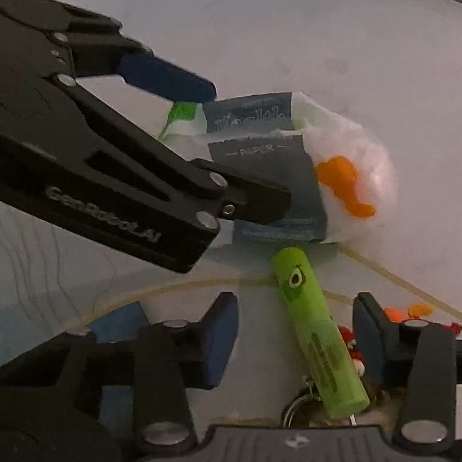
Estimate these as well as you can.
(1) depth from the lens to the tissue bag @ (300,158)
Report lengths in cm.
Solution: 18.6 centimetres
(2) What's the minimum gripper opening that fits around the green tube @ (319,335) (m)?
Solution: 0.018 metres
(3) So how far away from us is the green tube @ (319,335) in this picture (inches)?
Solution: 6.7 inches
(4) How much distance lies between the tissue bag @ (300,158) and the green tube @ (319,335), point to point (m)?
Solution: 0.074 metres
